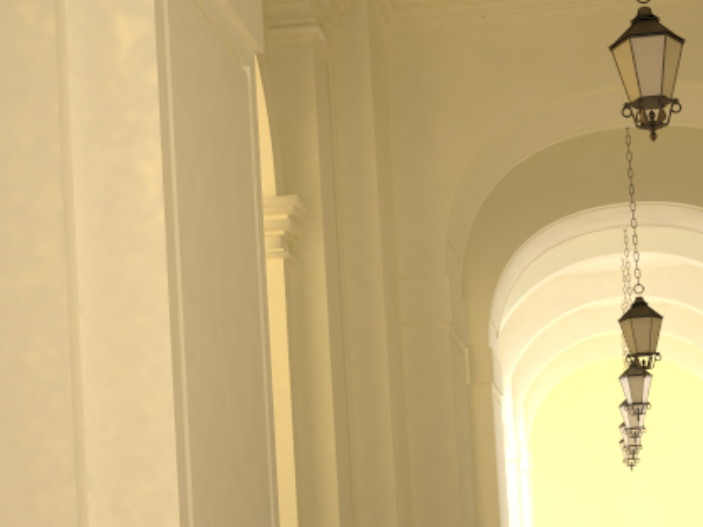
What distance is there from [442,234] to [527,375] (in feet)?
57.2

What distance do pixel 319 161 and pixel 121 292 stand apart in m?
7.16

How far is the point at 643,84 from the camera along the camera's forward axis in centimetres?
964

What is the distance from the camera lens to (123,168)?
195 inches

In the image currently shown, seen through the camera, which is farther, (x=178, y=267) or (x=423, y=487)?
(x=423, y=487)

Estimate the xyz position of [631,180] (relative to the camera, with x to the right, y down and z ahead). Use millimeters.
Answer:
(3380, -1001, 17827)

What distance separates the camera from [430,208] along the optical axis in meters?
13.5

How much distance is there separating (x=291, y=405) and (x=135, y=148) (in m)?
6.45

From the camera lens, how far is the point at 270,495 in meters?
5.97

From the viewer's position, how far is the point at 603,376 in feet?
129

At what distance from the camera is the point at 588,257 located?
2302 cm

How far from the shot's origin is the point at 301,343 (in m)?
11.7

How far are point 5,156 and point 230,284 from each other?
106 cm

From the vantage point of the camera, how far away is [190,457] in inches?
192

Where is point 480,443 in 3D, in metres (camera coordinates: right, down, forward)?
(1.54, 2.15, 17.52)

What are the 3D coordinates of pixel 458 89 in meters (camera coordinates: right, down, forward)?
(0.99, -1.56, 13.72)

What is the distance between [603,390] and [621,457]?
1.89m

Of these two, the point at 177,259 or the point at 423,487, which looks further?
the point at 423,487

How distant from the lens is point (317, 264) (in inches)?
464

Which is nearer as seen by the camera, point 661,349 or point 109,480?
point 109,480

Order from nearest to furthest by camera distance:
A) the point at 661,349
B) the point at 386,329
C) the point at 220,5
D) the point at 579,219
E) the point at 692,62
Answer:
the point at 220,5
the point at 386,329
the point at 692,62
the point at 579,219
the point at 661,349

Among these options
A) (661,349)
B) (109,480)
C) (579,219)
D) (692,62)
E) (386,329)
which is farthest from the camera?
(661,349)

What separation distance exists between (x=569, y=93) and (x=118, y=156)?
9.07 metres
